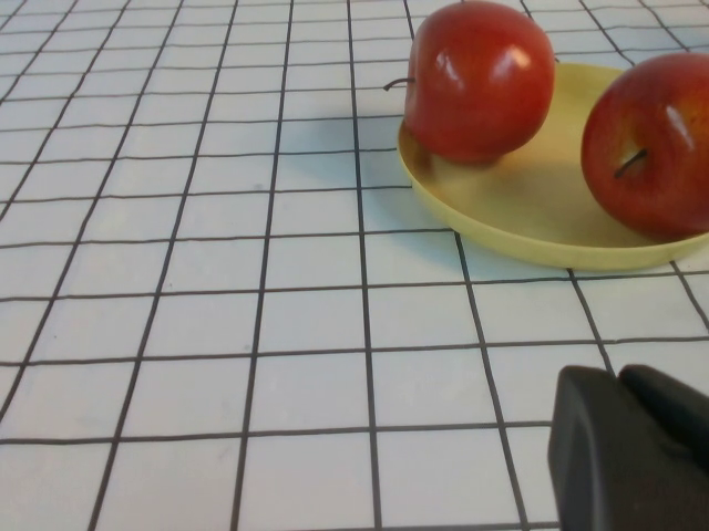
camera-nearest of the spot at pixel 150,336 and the spot at pixel 342,143:
The spot at pixel 150,336.
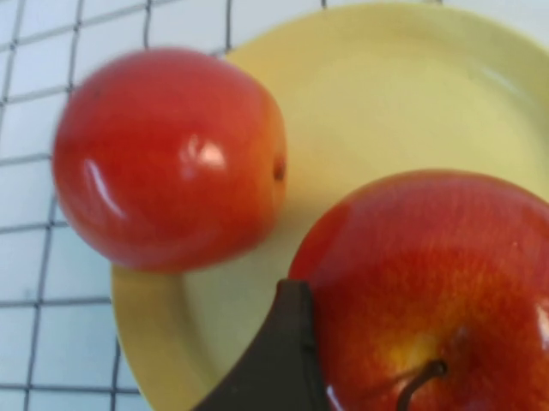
camera-nearest of the yellow plate at pixel 412,95 and the spot at pixel 45,383:
The yellow plate at pixel 412,95.
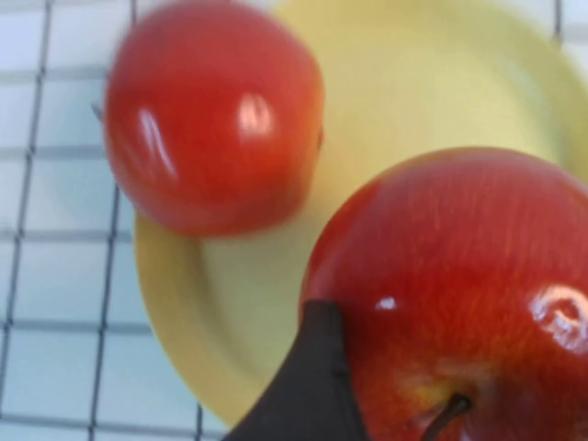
camera-nearest of the yellow plate at pixel 413,83 and the red apple at pixel 458,257:
The red apple.
